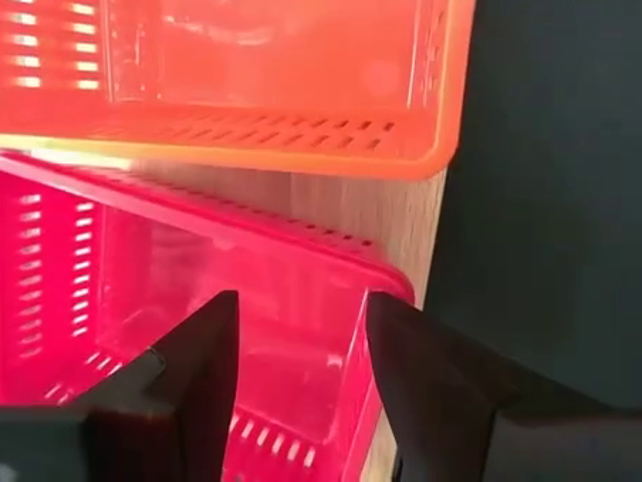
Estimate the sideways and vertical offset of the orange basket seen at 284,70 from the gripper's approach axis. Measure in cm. left by 0.1 centimetres / up by 5.3 centimetres
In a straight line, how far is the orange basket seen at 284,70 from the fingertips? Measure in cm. 11.3 centimetres
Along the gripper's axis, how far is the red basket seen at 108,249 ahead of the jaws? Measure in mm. 123 millimetres
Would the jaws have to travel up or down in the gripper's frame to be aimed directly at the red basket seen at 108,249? down
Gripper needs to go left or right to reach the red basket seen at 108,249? left
